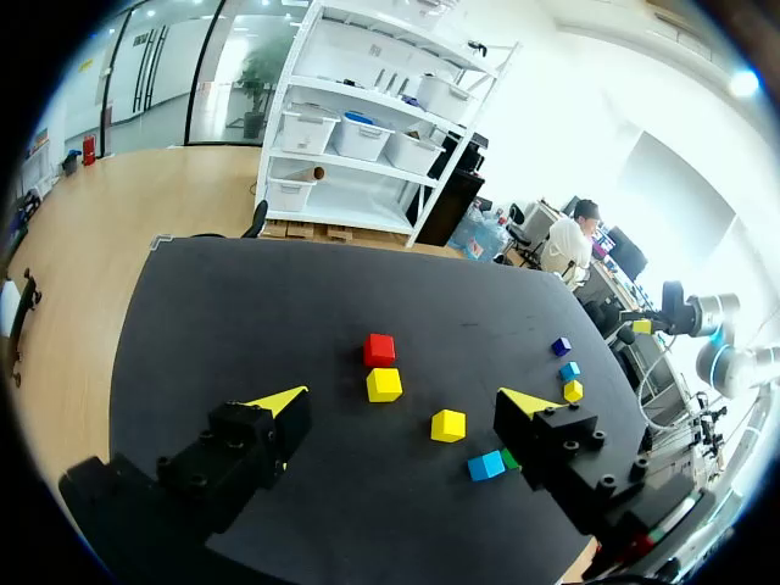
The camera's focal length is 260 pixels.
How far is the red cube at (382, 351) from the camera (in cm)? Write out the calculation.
Actual size: about 3.8 cm
Endpoints: (363, 351), (395, 351)
Size in the image = 395 - 363 = 32 px
Depth = focal length * actual size / size in the image = 260 * 3.8 / 32 = 30.9 cm
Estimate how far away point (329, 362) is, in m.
0.289
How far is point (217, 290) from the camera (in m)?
0.277
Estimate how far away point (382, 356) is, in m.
0.296
